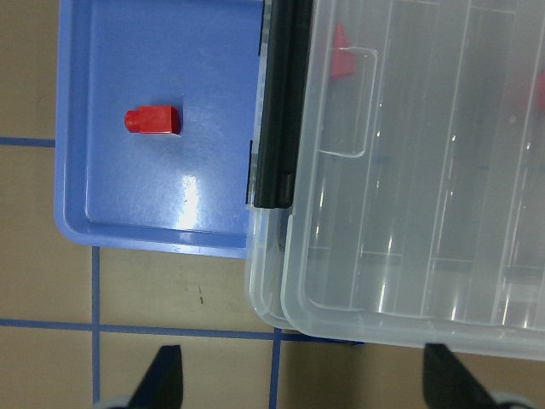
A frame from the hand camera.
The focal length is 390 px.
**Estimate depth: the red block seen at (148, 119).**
approximately 18.0 inches

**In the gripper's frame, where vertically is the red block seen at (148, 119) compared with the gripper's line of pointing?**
up by 4.9 inches

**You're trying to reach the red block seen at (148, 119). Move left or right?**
left

